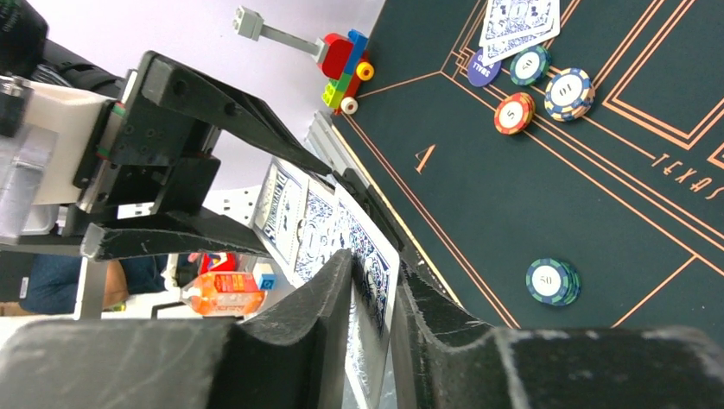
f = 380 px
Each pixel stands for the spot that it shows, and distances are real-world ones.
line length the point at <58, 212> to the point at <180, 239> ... 6.2 cm.
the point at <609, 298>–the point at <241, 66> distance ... 64.3 cm.
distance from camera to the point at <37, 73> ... 21.5 cm.
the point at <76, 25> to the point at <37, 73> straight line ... 44.7 cm.
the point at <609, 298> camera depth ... 30.0 cm.
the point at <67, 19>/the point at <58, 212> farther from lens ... The point at <67, 19>.
